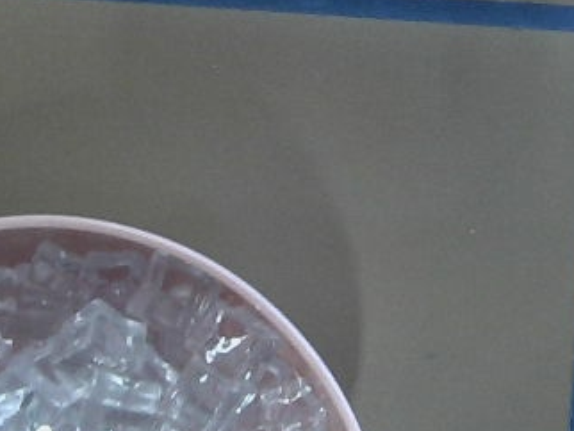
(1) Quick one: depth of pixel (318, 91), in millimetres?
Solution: Roughly 330 mm.
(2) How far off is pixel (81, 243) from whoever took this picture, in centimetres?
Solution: The depth is 28.8 cm.
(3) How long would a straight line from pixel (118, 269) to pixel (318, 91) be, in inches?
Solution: Roughly 4.2 in in a straight line.
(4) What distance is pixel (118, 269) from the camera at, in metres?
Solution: Roughly 0.293 m.
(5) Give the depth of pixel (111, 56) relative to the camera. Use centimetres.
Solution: Depth: 33.1 cm.
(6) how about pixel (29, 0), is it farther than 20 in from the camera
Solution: No
